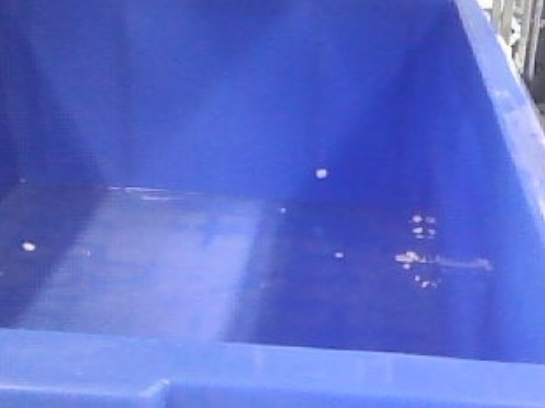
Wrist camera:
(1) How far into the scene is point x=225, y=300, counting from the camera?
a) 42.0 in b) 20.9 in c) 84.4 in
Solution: b)
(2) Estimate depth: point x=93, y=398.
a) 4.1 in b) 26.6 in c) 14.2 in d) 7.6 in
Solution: d)
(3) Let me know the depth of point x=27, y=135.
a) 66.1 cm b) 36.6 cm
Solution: a)
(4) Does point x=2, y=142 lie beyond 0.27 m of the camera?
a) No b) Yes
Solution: b)
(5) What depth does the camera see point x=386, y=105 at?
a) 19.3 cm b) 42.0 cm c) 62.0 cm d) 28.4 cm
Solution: c)
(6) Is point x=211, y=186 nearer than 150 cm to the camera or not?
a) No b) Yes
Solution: b)
